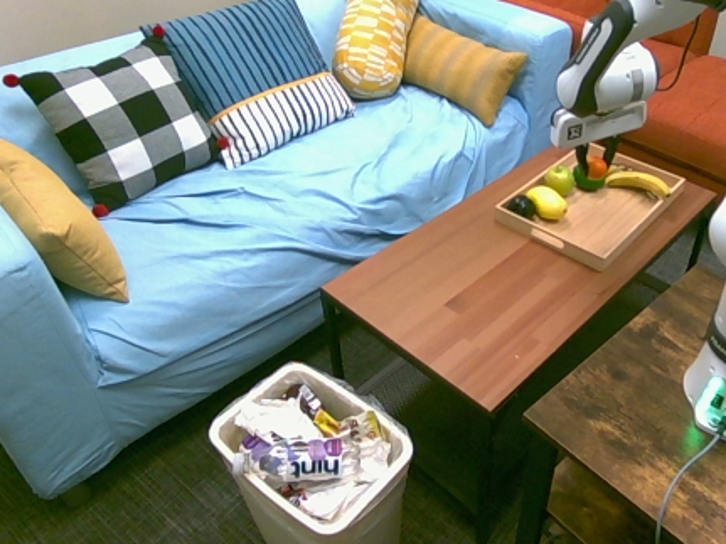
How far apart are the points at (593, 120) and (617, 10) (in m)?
0.35
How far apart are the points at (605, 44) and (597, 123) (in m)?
0.31
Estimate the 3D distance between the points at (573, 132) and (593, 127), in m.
0.04
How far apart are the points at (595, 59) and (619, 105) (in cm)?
12.7
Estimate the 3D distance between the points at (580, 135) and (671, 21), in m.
0.38
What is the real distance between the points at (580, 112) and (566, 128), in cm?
15.7
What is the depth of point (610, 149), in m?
1.37
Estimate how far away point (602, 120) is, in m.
1.31
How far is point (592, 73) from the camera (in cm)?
106.8
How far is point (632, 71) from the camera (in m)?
1.13
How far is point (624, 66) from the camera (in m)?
1.13
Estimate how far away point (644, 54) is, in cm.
114.0
